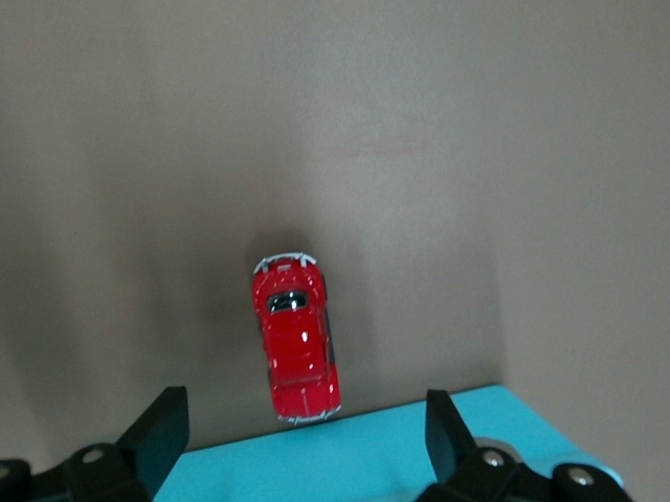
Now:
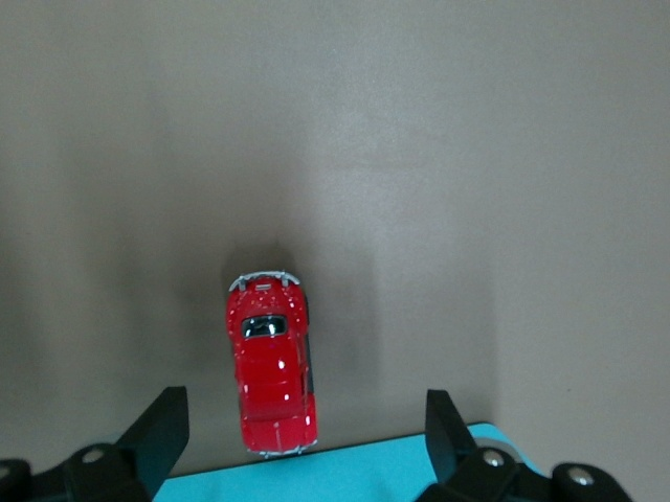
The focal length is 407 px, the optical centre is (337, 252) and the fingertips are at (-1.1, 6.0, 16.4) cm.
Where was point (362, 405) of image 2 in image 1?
[380, 372]
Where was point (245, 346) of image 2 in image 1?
[271, 321]
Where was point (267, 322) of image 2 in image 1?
[289, 299]
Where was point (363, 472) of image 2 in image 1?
[381, 442]
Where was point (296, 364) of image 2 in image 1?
[318, 336]
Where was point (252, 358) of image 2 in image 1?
[278, 332]
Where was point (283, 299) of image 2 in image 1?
[302, 277]
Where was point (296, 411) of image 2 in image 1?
[321, 378]
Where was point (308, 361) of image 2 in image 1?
[328, 333]
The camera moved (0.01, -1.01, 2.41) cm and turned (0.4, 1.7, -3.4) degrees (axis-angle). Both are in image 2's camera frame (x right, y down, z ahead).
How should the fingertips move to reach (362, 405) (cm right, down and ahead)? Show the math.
Same point in image 1: (380, 372)
Lens distortion: small
Without the rotation = (380, 372) rotated by (-0.4, -1.7, 3.4) degrees = (361, 377)
Parallax in y = 377 - 405 = -28 px
Pixels from centre = 377 - 252 = 125 px
Depth = (focal length × move down - pixels from centre × move ahead) / parallax = (407 × (-1.01) - 125 × 2.41) / (-28) = (-411.07 - 301.25) / (-28) = -712.32 / (-28) = 25.4 cm
Right of the camera = (x - centre x) × depth / focal length = (362 - 337) × 25.4 / 407 = 1.6 cm
Down from the camera = (y - centre y) × depth / focal length = (405 - 252) × 25.4 / 407 = 9.5 cm
From the fingertips = (right, down, depth) - fingertips = (1.6, 9.5, 25.4) - (-1.1, 6.0, 16.4) = (2.7, 3.5, 9.0) cm
Between the fingers? no
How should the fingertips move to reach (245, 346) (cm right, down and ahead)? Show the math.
Same point in image 1: (271, 321)
Lens distortion: small
Without the rotation = (271, 321) rotated by (-0.4, -1.7, 3.4) degrees = (254, 320)
Parallax in y = 320 - 346 = -26 px
Pixels from centre = 320 - 252 = 68 px
Depth = (focal length × move down - pixels from centre × move ahead) / parallax = (407 × (-1.01) - 68 × 2.41) / (-26) = (-411.07 - 163.88) / (-26) = -574.95 / (-26) = 22.1 cm
Right of the camera = (x - centre x) × depth / focal length = (245 - 337) × 22.1 / 407 = -5.0 cm
Down from the camera = (y - centre y) × depth / focal length = (346 - 252) × 22.1 / 407 = 5.1 cm
From the fingertips = (right, down, depth) - fingertips = (-5.0, 5.1, 22.1) - (-1.1, 6.0, 16.4) = (-3.9, -0.9, 5.7) cm
Between the fingers? no
